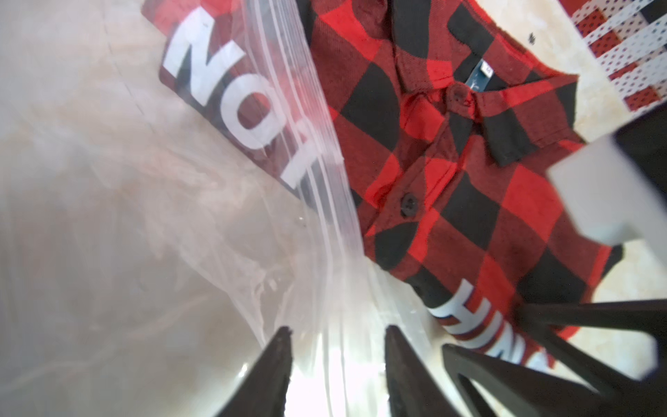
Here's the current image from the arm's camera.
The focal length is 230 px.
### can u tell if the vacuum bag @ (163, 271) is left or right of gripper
Left.

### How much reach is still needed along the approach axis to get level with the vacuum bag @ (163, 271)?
3.9 centimetres.

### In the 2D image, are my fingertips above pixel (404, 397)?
Yes.

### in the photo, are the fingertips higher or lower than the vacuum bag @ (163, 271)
Lower.

